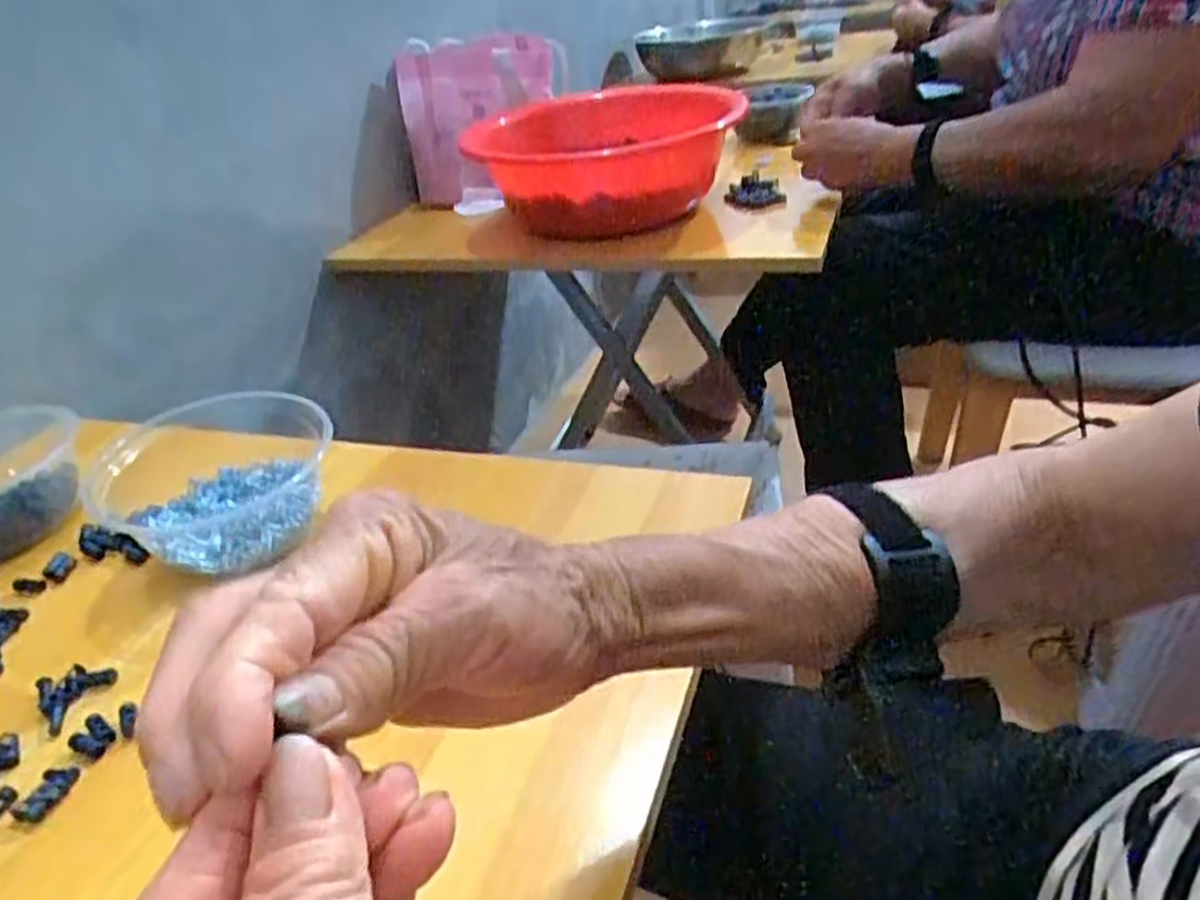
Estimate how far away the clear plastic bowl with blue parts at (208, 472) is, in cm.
52.1
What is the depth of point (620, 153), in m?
0.890
